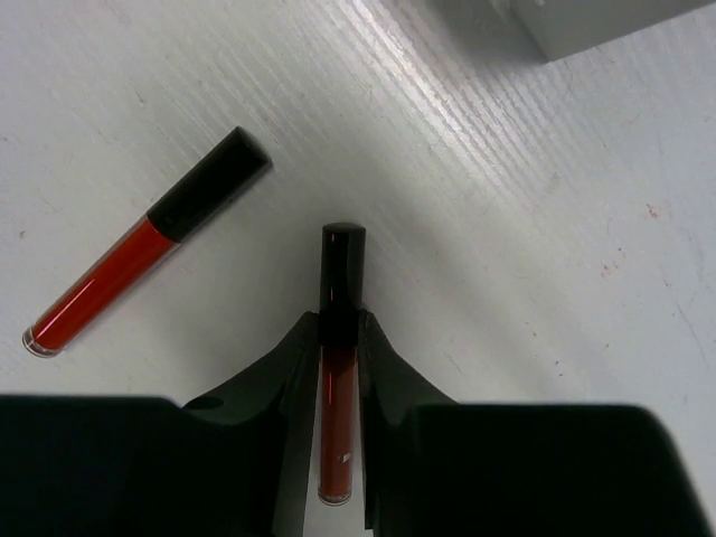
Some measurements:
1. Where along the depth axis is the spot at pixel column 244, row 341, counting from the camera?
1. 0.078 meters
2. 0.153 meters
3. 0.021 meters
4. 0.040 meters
2.
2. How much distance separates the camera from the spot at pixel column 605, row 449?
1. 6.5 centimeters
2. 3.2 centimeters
2.
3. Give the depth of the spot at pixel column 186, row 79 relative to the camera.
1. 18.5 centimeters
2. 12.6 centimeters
2.
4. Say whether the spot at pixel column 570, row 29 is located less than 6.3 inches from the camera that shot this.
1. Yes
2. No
1.
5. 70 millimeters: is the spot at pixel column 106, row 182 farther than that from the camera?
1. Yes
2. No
1.
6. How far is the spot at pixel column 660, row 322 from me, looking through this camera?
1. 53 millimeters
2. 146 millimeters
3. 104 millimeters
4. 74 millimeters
2.
